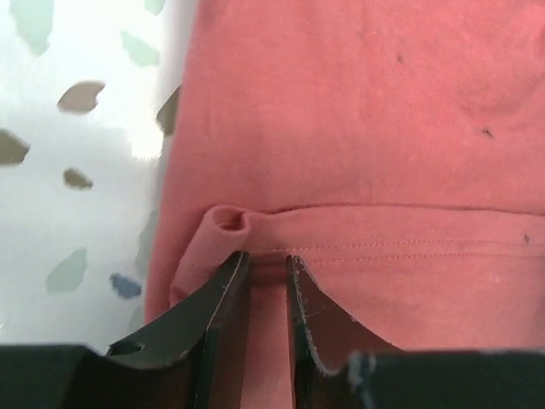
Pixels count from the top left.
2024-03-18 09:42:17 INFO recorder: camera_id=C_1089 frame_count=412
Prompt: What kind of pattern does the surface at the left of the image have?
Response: Scattered irregular speckles, like terrazzo

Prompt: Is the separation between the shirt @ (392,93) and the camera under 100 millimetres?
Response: nope

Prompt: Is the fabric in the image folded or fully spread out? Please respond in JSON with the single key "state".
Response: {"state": "folded"}

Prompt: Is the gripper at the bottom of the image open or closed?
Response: The gripper is open, with a gap between its two fingers.

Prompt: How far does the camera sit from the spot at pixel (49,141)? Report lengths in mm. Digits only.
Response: 129

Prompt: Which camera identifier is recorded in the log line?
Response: C_1089

